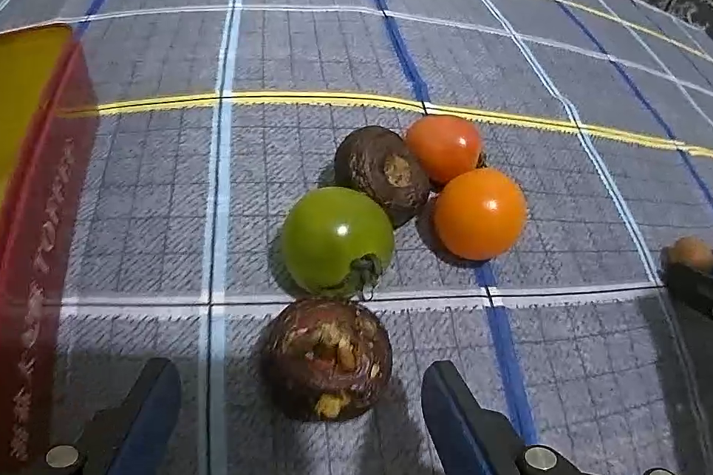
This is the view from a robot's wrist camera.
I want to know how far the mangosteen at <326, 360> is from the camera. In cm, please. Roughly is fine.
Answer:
About 12 cm
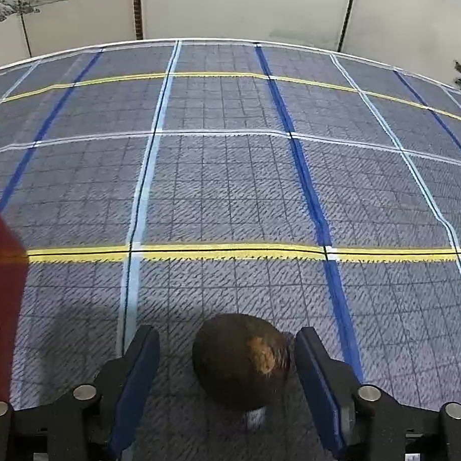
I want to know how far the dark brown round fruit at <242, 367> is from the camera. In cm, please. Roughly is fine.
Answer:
About 10 cm
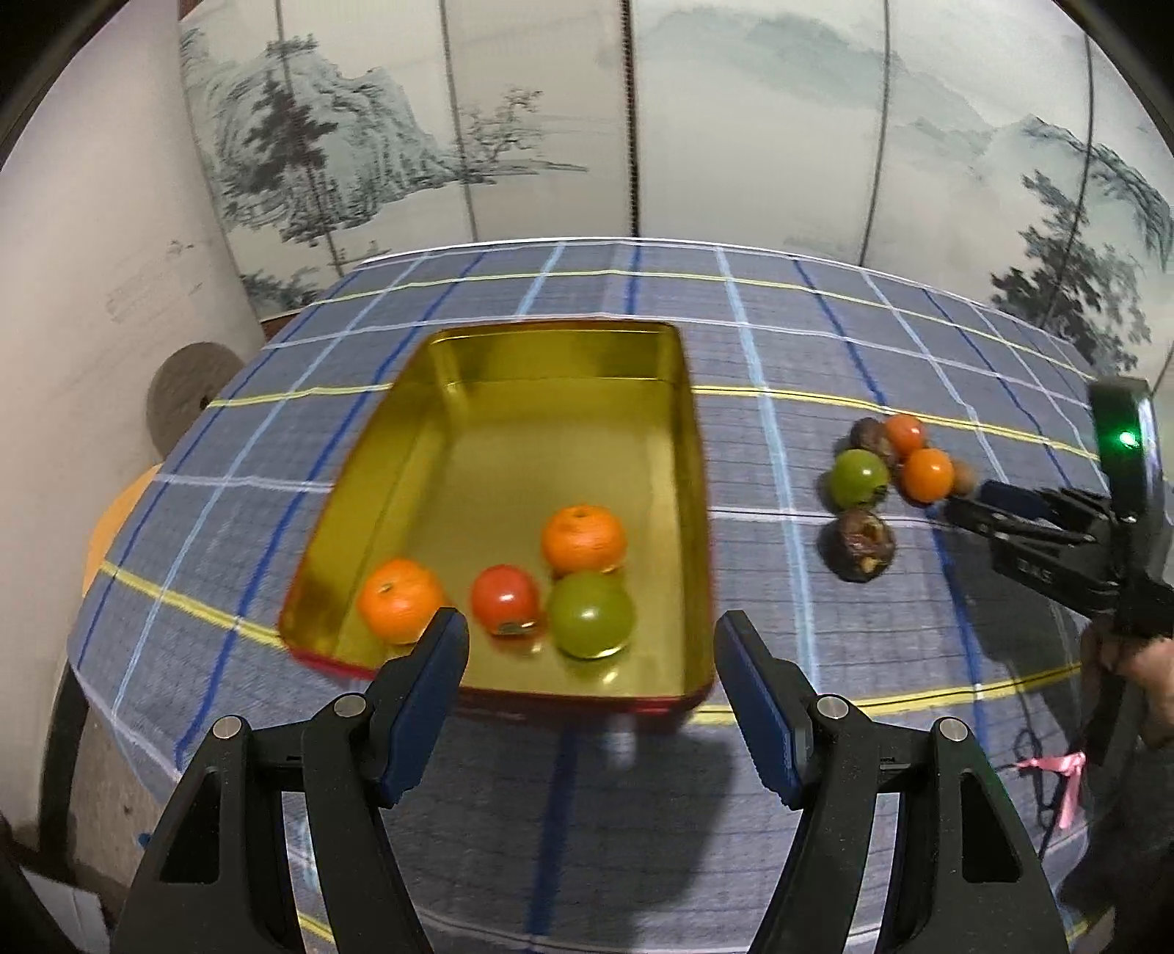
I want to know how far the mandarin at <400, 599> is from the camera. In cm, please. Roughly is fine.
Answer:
About 18 cm
